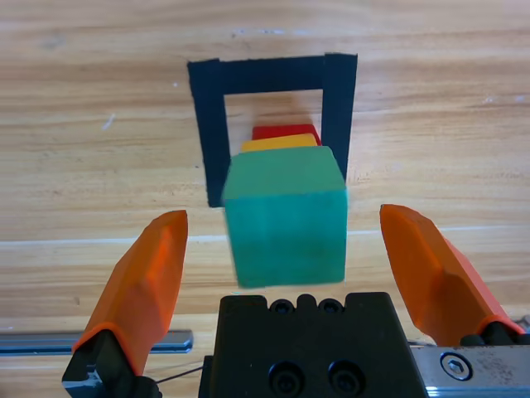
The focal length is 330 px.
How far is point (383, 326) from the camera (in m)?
0.072
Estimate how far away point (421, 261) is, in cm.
10.6
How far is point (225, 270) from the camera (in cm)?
28.1
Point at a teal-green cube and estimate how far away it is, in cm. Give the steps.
Location: (284, 195)
Edges: (226, 220), (347, 212)
Span in pixels = sqrt((347 - 226)^2 + (220 - 212)^2) = 121 px
Physical span ≈ 4.2 cm
Distance from the camera = focal length * physical span / span in pixels = 330 * 4.2 / 121 = 11.5 cm
